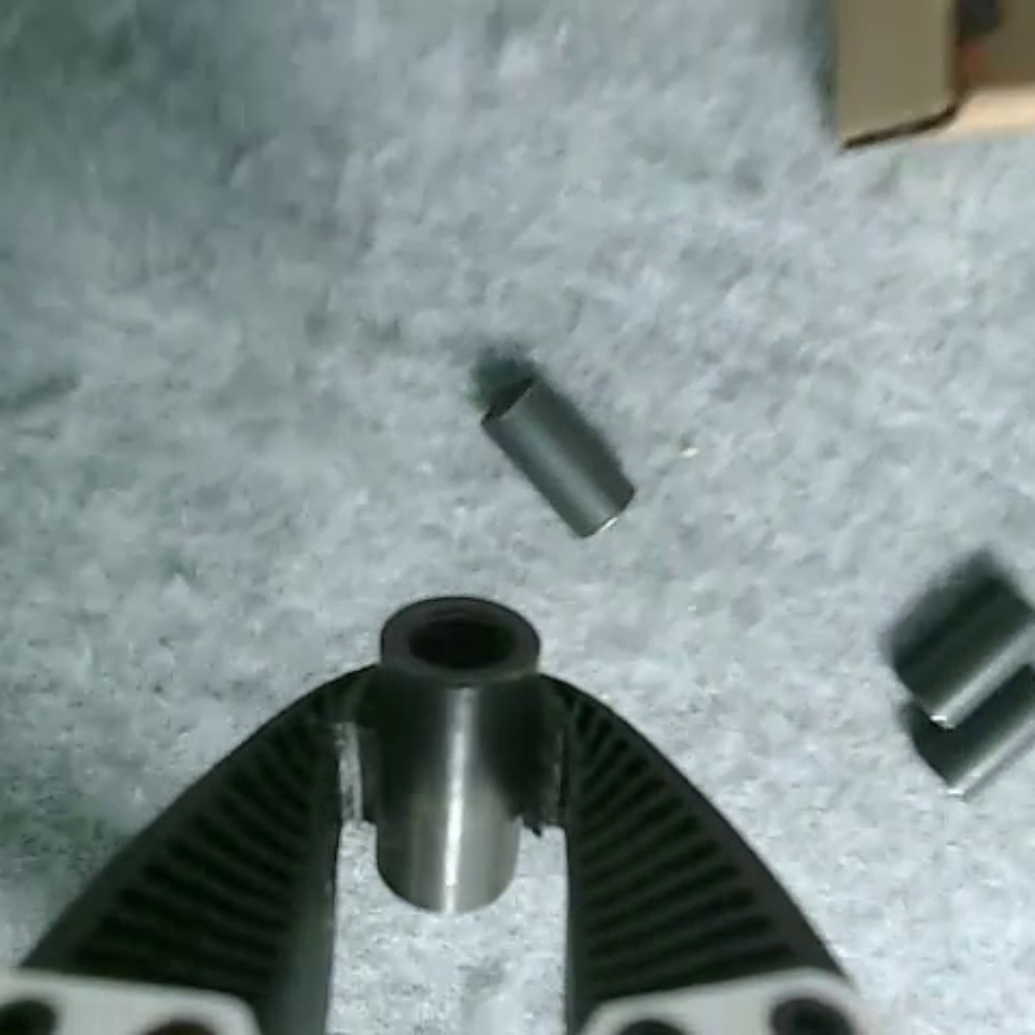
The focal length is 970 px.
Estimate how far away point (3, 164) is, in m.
0.20
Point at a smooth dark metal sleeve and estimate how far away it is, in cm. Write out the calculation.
Location: (449, 779)
Opposite edges: (378, 754), (540, 754)
Span in the image = 540 - 378 = 162 px
Real span ~ 1.9 cm
Distance = focal length * real span / span in the image = 970 * 1.9 / 162 = 11.4 cm
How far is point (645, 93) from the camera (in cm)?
20.0
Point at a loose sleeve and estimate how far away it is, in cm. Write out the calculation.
Location: (557, 458)
Opposite edges: (530, 480), (593, 425)
Span in the image = sqrt((593 - 530)**2 + (480 - 425)**2) = 84 px
Real span ~ 1.9 cm
Distance = focal length * real span / span in the image = 970 * 1.9 / 84 = 21.9 cm
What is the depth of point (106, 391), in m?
0.21
